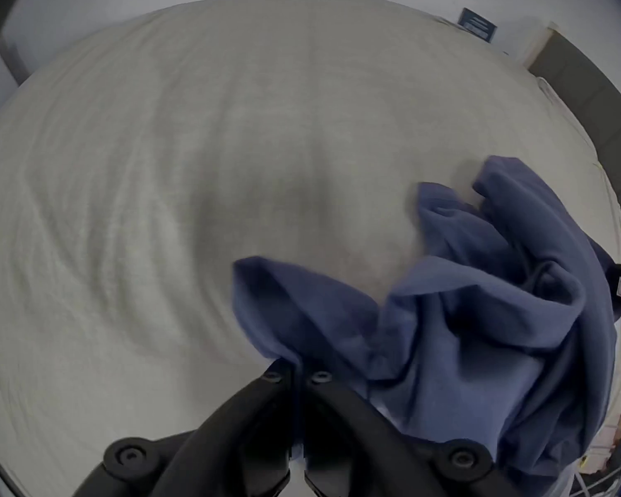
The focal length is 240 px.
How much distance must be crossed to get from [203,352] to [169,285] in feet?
0.134

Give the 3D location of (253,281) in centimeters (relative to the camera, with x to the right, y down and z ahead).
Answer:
(-2.9, 1.7, 11.7)

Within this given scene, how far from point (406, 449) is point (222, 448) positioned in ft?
0.165

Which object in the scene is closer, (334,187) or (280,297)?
(280,297)

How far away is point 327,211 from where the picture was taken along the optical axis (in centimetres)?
13.7

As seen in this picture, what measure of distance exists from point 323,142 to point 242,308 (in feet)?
0.397

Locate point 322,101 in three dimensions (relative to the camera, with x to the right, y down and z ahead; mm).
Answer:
(11, -122, 171)

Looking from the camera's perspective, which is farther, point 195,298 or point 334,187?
point 334,187

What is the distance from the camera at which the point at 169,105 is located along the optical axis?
154 mm

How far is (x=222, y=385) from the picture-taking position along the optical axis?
99mm

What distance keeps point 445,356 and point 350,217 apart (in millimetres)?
98

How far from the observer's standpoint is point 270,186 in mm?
137

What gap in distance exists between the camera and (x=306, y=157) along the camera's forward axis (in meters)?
0.148

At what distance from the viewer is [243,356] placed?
0.106m

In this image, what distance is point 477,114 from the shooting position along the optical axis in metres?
0.210

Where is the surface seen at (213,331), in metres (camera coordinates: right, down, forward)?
(-0.049, 0.042, 0.108)

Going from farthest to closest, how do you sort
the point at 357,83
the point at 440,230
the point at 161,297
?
the point at 357,83
the point at 440,230
the point at 161,297

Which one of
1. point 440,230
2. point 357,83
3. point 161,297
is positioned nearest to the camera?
point 161,297

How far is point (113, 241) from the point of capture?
11.3cm

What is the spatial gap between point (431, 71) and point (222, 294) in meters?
0.359

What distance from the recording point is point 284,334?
4.31 inches

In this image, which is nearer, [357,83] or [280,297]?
[280,297]

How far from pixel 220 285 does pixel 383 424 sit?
0.321 ft
